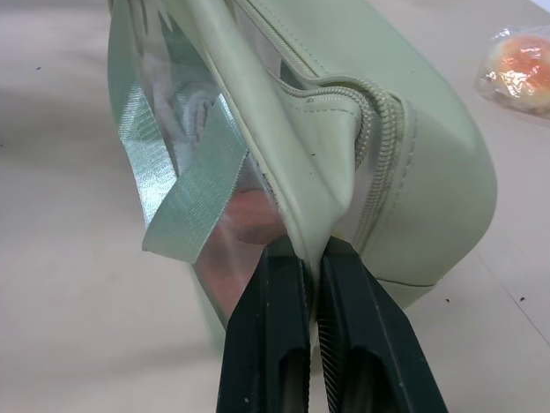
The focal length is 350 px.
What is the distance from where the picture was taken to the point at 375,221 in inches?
3.98

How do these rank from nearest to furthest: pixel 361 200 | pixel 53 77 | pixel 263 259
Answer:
pixel 263 259 → pixel 361 200 → pixel 53 77

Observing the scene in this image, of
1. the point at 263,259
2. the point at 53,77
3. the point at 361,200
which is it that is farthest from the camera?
the point at 53,77

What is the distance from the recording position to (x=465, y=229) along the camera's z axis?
0.11 meters

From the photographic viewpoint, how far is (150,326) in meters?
0.20

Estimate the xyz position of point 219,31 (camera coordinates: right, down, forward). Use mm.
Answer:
(-15, -49, 97)

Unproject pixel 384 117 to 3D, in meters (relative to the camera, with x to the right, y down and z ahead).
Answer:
(0.027, -0.022, 0.087)

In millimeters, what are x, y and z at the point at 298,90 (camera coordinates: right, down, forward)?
(7, -32, 97)

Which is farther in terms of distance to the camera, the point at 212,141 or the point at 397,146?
the point at 212,141

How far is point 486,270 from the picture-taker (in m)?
0.24

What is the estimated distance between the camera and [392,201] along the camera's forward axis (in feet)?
0.32

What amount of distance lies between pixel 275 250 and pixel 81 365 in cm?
16.1

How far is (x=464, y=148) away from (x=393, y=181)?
2.5 centimetres

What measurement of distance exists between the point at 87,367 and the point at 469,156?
199 millimetres

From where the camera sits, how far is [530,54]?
37.6 cm

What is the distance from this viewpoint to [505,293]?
0.23 metres

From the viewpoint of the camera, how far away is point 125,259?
0.22 m

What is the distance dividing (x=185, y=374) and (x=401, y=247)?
13.6 cm

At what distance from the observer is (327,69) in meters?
0.10

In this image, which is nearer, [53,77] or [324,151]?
[324,151]

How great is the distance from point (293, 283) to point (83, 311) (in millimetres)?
176

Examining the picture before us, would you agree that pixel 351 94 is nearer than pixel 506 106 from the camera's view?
Yes
